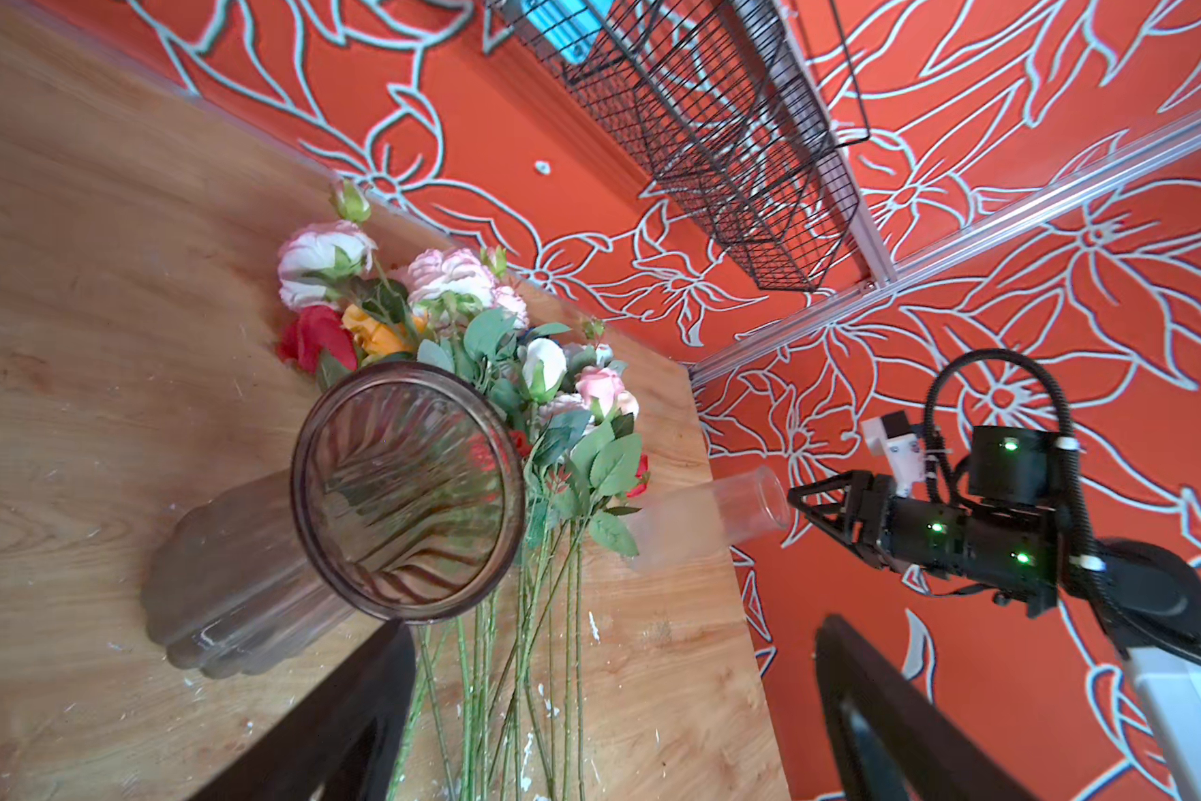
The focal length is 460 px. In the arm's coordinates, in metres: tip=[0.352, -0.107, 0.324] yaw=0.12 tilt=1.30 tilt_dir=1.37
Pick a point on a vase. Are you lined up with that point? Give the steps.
Vase: at (435, 476)
Spot straight below the gripper: (184, 733)
Gap right in the image: about 0.018 m
Gap up in the image: about 0.088 m
Image right, in the arm's axes = (cos(yaw), sin(yaw)) = (cos(0.12), sin(0.12)) = (0.993, 0.120)
Image up, in the arm's axes = (-sin(yaw), cos(yaw)) = (-0.120, 0.993)
Move = gap right * image right + gap up * image up = 0.018 * (0.993, 0.120) + 0.088 * (-0.120, 0.993) = (0.007, 0.090) m
Goal = tip + move = (0.352, -0.107) + (0.007, 0.090) = (0.359, -0.017) m
Length of the move = sqrt(0.007^2 + 0.090^2) = 0.090 m
Lined up (within 0.02 m)? 0.090 >= 0.02, so no
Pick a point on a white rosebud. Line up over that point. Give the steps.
White rosebud: at (544, 357)
Spot straight below the gripper: (184, 733)
Gap right in the image: about 0.136 m
Gap up in the image: about 0.284 m
Image right, in the arm's axes = (cos(yaw), sin(yaw)) = (cos(0.12), sin(0.12)) = (0.993, 0.120)
Image up, in the arm's axes = (-sin(yaw), cos(yaw)) = (-0.120, 0.993)
Move = gap right * image right + gap up * image up = 0.136 * (0.993, 0.120) + 0.284 * (-0.120, 0.993) = (0.101, 0.298) m
Goal = tip + move = (0.352, -0.107) + (0.101, 0.298) = (0.453, 0.191) m
Length of the move = sqrt(0.101^2 + 0.298^2) = 0.315 m
Lined up before the move (within 0.02 m)? 0.315 >= 0.02, so no
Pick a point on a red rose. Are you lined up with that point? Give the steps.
Red rose: at (317, 332)
Spot straight below the gripper: (184, 733)
Gap right in the image: about -0.037 m (as if seen from straight overhead; perspective puts the point's pixel right of the landing spot)
Gap up in the image: about 0.227 m
Image right, in the arm's axes = (cos(yaw), sin(yaw)) = (cos(0.12), sin(0.12)) = (0.993, 0.120)
Image up, in the arm's axes = (-sin(yaw), cos(yaw)) = (-0.120, 0.993)
Move = gap right * image right + gap up * image up = -0.037 * (0.993, 0.120) + 0.227 * (-0.120, 0.993) = (-0.064, 0.221) m
Goal = tip + move = (0.352, -0.107) + (-0.064, 0.221) = (0.288, 0.114) m
Length of the move = sqrt((-0.064)^2 + 0.221^2) = 0.230 m
Lined up (within 0.02 m)? 0.230 >= 0.02, so no
